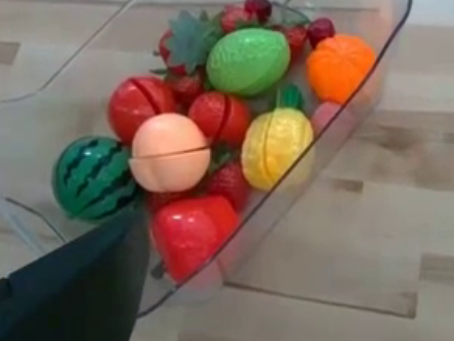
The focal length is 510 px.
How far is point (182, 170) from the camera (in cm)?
32.0
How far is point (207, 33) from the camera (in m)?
0.372
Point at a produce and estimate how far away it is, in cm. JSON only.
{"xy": [251, 55], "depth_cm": 35.3}
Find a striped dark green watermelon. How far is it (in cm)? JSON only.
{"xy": [95, 189], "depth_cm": 33.4}
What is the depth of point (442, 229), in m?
0.344
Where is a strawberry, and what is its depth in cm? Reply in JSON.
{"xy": [227, 184], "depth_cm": 34.6}
